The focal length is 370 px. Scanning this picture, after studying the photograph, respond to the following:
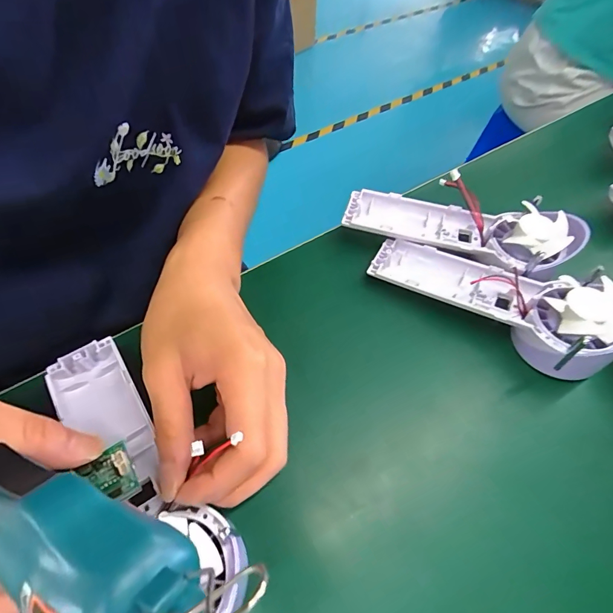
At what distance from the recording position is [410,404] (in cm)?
38.4

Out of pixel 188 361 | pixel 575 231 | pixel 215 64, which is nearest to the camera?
pixel 188 361

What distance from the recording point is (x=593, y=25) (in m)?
0.66

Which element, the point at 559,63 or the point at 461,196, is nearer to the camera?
the point at 461,196

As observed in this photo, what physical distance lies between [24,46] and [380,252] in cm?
24.1

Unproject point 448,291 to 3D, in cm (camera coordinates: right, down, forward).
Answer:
(10.8, -1.2, 28.4)

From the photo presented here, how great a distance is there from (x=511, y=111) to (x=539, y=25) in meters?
0.16

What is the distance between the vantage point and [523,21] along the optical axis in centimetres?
203.4

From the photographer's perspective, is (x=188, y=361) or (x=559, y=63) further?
(x=559, y=63)

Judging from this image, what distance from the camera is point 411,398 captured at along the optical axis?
0.38 meters

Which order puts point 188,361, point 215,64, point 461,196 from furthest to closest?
point 461,196
point 215,64
point 188,361

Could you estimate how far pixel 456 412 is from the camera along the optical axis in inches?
13.80

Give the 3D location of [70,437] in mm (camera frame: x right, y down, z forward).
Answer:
(-116, 64, 183)

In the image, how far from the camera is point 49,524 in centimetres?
10.7

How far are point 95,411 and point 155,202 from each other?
6.31 inches

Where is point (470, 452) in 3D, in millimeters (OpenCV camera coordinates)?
(156, 138, 355)

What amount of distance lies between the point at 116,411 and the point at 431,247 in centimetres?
25.0

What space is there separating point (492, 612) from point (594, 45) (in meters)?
0.90

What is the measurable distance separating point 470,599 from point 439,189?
0.41 m

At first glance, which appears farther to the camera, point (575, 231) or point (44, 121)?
point (575, 231)

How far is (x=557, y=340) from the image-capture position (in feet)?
0.79

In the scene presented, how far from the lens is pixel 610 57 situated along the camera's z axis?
65.9 cm

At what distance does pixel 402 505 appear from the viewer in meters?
0.42
